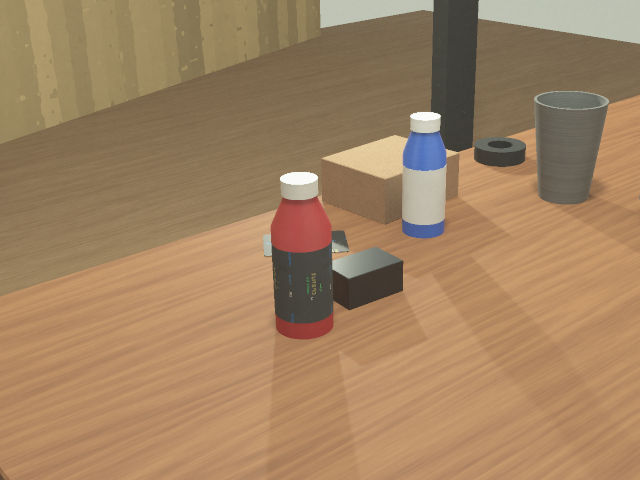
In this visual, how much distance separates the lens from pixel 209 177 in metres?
3.585

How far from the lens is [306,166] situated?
12.061 ft

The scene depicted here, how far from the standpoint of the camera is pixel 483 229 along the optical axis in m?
0.941

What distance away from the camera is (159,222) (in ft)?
10.379

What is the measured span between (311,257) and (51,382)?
0.734 feet

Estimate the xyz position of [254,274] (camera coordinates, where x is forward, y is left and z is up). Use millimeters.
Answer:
(857, 63, -33)

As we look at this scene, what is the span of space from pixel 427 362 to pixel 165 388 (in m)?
0.204

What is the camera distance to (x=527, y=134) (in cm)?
124.2

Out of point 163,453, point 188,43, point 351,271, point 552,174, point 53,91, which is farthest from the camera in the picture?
point 188,43

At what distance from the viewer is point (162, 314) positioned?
31.02 inches

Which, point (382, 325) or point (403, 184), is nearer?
point (382, 325)

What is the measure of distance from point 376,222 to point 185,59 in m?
4.296

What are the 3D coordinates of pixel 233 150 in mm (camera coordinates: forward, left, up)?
(3899, 377, 390)

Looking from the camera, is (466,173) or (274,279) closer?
(274,279)

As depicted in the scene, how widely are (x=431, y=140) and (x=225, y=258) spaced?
0.237 m

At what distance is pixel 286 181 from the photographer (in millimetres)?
704

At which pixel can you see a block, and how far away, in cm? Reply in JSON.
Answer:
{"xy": [366, 277], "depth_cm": 78.4}

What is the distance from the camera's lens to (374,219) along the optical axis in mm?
969
